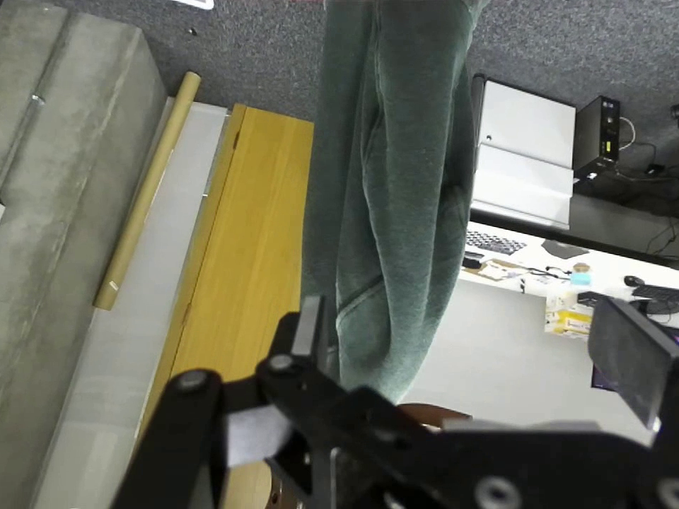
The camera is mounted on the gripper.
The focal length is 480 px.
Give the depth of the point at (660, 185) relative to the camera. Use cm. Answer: 262.5 cm.
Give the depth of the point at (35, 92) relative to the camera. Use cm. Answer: 211.6 cm.
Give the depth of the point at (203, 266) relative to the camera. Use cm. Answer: 246.7 cm.
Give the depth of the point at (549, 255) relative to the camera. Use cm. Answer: 197.5 cm.
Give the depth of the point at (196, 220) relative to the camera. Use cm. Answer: 258.7 cm.
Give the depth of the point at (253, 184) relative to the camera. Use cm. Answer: 260.3 cm.
